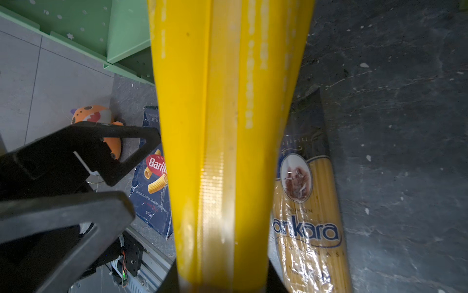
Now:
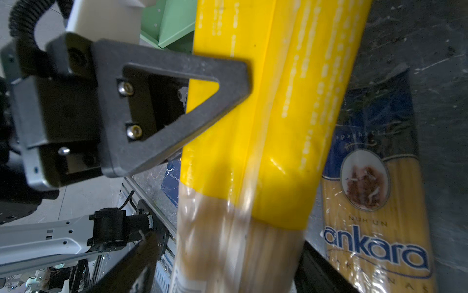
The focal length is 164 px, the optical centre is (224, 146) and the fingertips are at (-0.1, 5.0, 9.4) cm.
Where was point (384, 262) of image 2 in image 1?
[312, 240]
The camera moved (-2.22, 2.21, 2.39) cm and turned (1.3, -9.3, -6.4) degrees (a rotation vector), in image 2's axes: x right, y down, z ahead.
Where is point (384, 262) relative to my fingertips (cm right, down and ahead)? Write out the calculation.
Match in image 1: (312, 240)
Lens distortion: small
Without the rotation = (312, 240) rotated by (-1.3, 9.3, 6.4) degrees = (338, 267)
Disparity in x = 338 - 384 = -46 px
Pixels from centre = 338 - 224 = 114 px
Depth = (focal length × move right - pixels from centre × move ahead) / disparity = (164 × (-2.22) - 114 × 2.39) / (-46) = (-364.08 - 272.46) / (-46) = -636.54 / (-46) = 13.8 cm
Right of the camera ≈ 13.5 cm
Down from the camera ≈ 9.1 cm
From the fingertips = (right, down, depth) - fingertips = (13.5, 9.1, 13.8) - (-0.1, 5.0, 9.4) = (13.6, 4.1, 4.4) cm
Between the fingers? no
